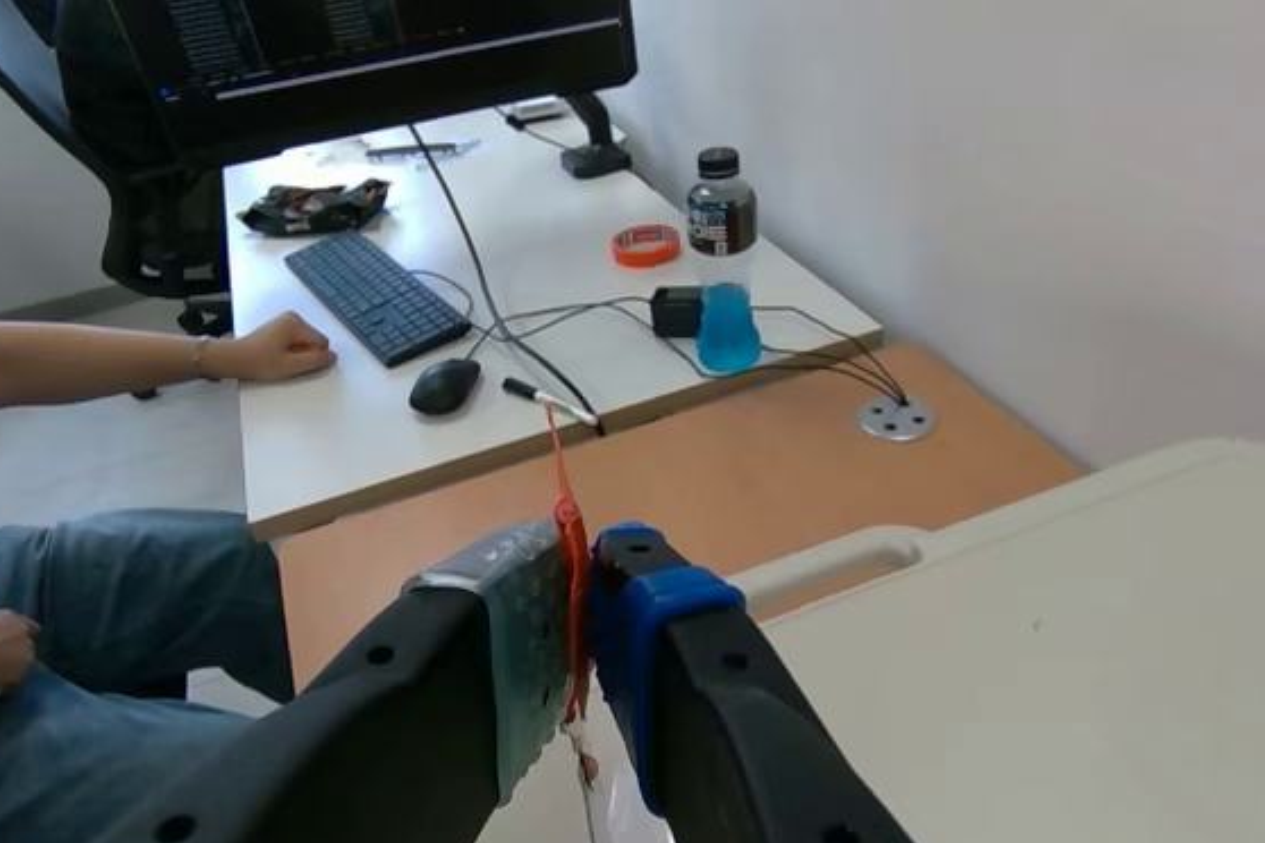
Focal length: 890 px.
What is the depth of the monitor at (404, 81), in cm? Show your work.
True span: about 59.1 cm
Edges: (146, 81), (629, 81)
Apparent span = 629 - 146 = 483 px
Distance from the camera = focal length * true span / apparent span = 890 * 59.1 / 483 = 108.9 cm
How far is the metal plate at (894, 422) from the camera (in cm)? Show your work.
True span: about 7.4 cm
Edges: (858, 419), (935, 419)
Apparent span = 935 - 858 = 77 px
Distance from the camera = focal length * true span / apparent span = 890 * 7.4 / 77 = 85.5 cm
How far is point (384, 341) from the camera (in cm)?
104.1
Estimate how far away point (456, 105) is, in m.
1.151
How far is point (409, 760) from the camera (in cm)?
8.6
